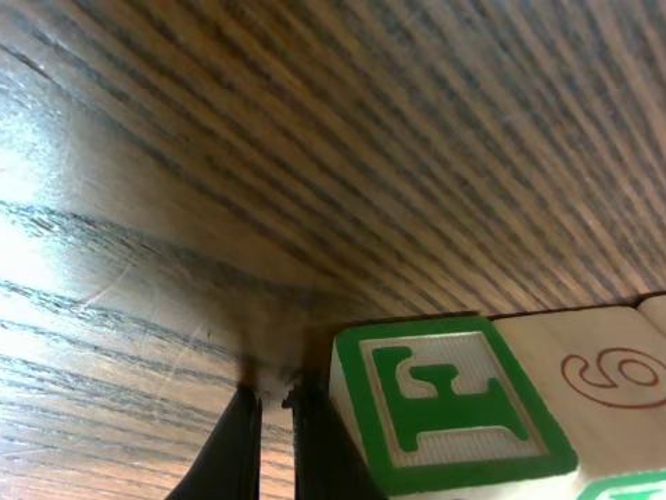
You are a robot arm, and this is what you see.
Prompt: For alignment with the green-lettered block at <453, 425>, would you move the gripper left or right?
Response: right

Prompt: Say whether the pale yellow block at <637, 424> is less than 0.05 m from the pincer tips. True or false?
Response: false

